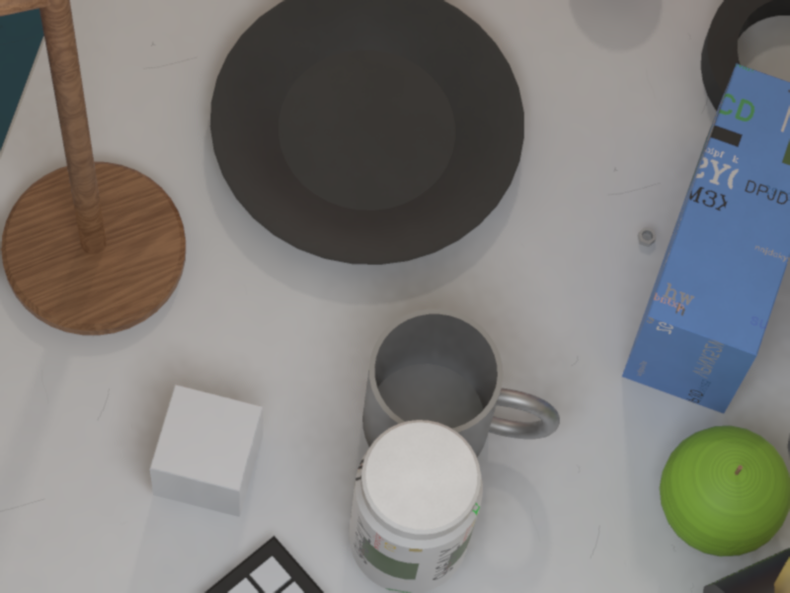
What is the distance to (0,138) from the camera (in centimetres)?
234.1

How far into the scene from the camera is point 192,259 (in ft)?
4.575

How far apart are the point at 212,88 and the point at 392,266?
0.517ft

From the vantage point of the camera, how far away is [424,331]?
132.4cm

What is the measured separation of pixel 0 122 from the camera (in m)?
2.347

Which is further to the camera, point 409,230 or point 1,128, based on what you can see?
point 1,128

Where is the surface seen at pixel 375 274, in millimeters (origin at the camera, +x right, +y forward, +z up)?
(-11, 1397, 13)

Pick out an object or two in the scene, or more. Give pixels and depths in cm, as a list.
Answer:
- plate (367,127): 142.8 cm
- mug (445,381): 137.1 cm

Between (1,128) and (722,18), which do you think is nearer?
(722,18)

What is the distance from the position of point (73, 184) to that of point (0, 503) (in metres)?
0.189

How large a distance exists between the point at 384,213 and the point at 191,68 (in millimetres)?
152

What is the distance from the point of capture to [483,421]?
1.287 metres

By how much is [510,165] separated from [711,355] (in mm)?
184

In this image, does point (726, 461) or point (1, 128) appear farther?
point (1, 128)

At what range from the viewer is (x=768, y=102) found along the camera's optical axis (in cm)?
134.2

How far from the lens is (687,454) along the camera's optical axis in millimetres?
1307

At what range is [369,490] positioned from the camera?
4.017 ft

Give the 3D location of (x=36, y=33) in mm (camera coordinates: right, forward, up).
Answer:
(-361, 2386, 264)
